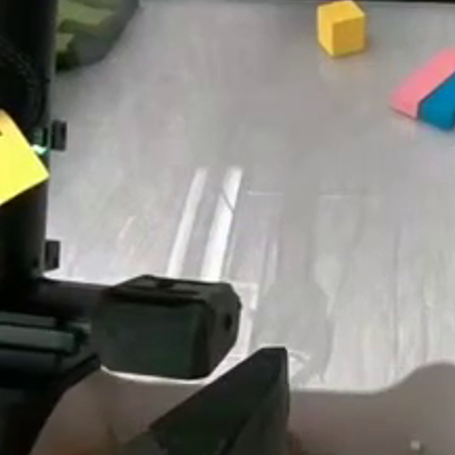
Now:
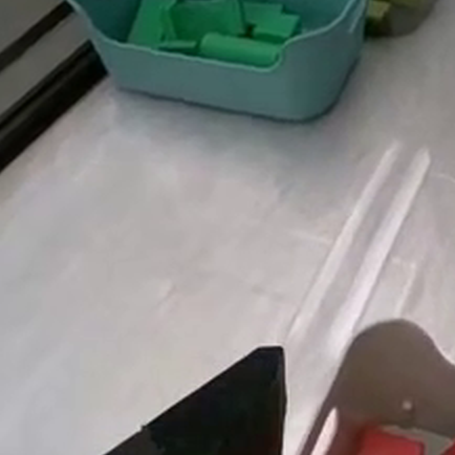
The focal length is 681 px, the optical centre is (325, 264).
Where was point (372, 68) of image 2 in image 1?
[63, 100]
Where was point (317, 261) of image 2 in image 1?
hidden
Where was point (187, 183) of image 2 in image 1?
out of view
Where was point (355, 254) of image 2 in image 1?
hidden
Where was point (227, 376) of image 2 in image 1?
on the gripper
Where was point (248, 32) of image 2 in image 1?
out of view
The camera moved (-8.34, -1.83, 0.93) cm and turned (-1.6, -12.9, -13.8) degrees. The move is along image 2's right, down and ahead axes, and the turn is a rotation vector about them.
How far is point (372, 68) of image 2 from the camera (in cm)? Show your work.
In image 1: (63, 100)
Lens distortion: small
Without the rotation = (63, 100) rotated by (1.6, 12.9, 13.8) degrees = (271, 51)
Parallax in x = 271 - 372 = -101 px
Pixels from centre = 271 - 325 = -54 px
Depth = (focal length * move right - pixels from centre * move ahead) / parallax = (681 * (-8.34) - (-54) * 0.93) / (-101) = (-5679.54 - (-50.22)) / (-101) = -5629.32 / (-101) = 55.7 cm
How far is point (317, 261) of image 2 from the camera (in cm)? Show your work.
In image 1: hidden, so can't triangulate
Depth ≈ 42.0 cm
